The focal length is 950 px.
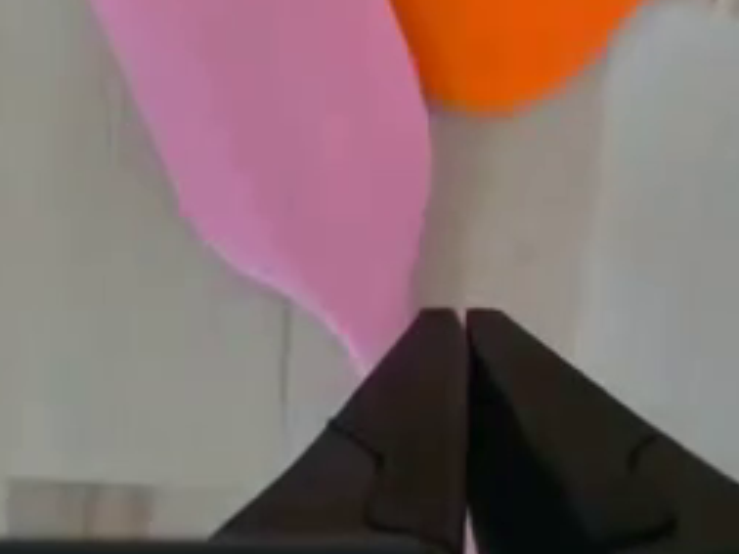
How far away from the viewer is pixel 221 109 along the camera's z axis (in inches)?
4.93

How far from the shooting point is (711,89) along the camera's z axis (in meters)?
0.133

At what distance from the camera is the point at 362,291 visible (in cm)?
13.5

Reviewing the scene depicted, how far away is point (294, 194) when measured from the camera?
0.423ft

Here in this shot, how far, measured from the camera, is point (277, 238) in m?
0.132

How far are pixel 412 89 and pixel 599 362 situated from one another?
0.053 m

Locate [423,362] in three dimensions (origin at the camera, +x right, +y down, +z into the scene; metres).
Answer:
(0.005, 0.008, 0.087)

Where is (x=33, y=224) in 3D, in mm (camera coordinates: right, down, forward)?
(-49, -8, 137)

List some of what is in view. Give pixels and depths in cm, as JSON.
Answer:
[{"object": "pink spatula", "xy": [271, 65], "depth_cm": 12.3}]

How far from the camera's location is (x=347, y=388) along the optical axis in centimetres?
14.7

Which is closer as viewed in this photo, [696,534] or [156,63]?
[696,534]

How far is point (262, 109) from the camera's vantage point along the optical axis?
12.5cm

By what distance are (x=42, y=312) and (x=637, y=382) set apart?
0.297 feet

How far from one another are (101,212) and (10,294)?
0.019 meters

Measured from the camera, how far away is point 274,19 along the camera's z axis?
0.121m

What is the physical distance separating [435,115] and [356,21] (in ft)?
0.062

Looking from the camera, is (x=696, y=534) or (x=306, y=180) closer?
(x=696, y=534)

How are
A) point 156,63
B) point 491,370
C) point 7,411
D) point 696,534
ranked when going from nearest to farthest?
point 696,534, point 491,370, point 156,63, point 7,411
